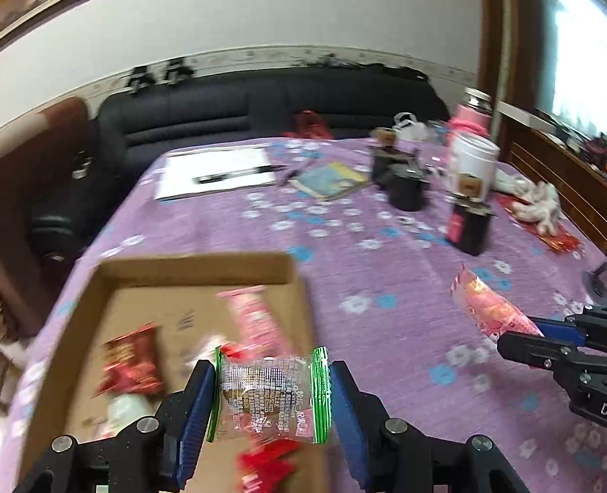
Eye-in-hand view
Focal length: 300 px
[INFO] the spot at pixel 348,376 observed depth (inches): 4.0
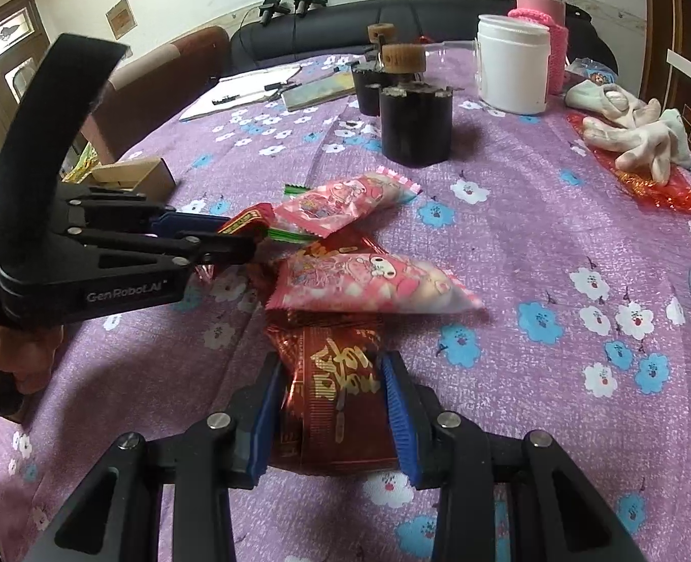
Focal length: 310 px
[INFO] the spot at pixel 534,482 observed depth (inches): 2.0
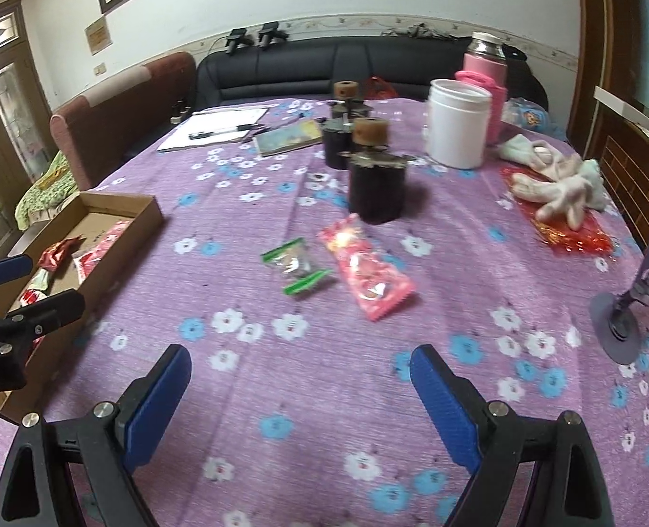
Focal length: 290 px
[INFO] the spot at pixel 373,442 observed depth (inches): 6.0
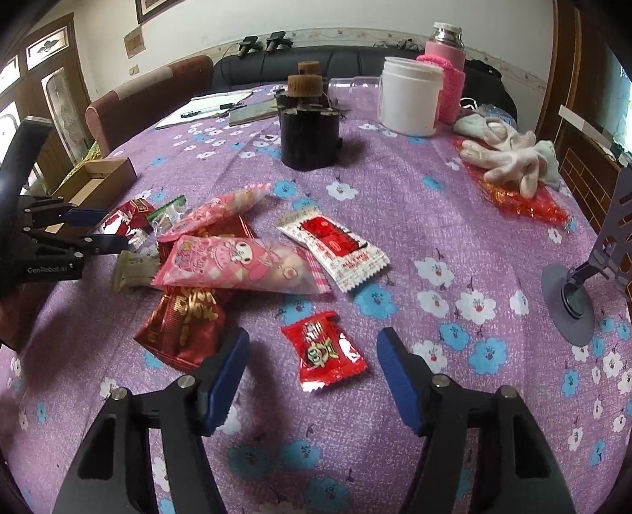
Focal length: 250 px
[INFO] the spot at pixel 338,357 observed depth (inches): 4.3
